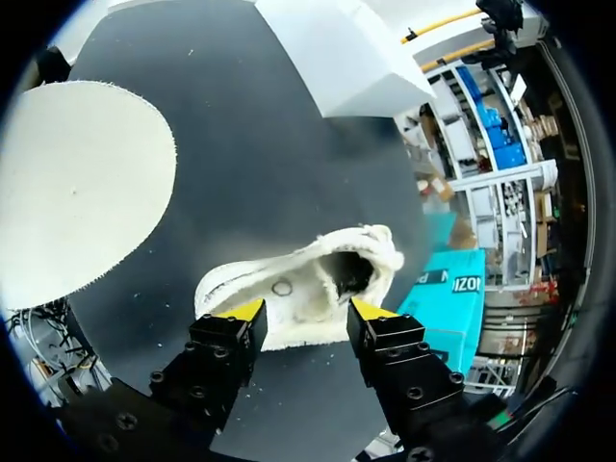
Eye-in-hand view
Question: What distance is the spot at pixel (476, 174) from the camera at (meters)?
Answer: 1.514 meters

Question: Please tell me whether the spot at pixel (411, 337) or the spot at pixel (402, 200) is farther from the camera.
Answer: the spot at pixel (402, 200)

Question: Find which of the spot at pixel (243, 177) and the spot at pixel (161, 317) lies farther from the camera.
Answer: the spot at pixel (243, 177)

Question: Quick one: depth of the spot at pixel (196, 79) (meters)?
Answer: 0.176 meters

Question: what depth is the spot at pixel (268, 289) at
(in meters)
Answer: 0.196 meters

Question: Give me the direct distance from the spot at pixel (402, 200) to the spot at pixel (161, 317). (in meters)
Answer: 0.463 meters

